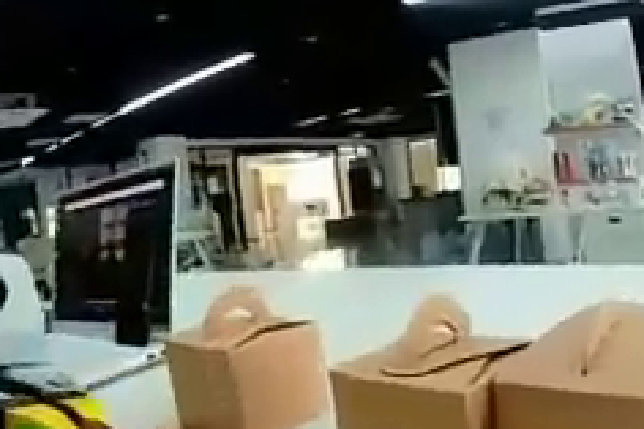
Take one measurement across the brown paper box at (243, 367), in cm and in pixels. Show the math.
Real size ≈ 12.7 cm
Edge pixels: (171, 376), (320, 359)
Size in pixels = √((320 - 171)² + (376 - 359)²) = 150 px
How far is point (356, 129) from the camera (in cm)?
511.4
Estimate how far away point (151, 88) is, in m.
4.758
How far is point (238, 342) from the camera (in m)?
0.420
